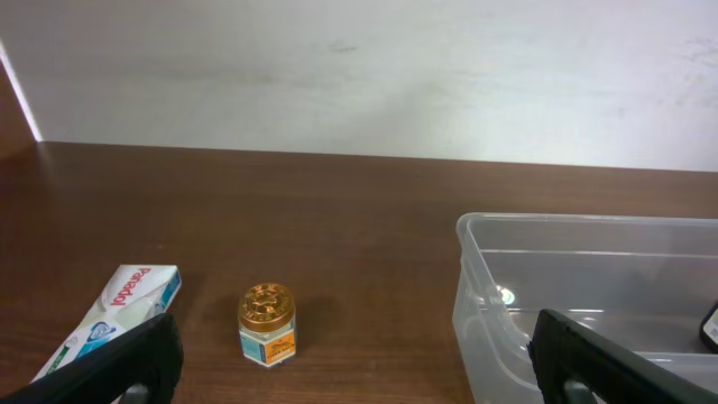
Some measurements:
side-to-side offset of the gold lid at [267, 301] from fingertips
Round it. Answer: Left: 7 cm
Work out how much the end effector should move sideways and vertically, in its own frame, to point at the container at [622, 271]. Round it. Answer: Right: 22 cm; down: 12 cm
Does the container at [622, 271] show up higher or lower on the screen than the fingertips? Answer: Higher
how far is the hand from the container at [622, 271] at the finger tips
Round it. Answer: About 31 cm
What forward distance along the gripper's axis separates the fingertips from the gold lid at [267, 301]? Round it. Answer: About 13 cm
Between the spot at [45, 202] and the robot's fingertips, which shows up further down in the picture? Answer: The robot's fingertips
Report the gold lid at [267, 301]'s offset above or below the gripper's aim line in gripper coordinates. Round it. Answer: Down: 11 cm
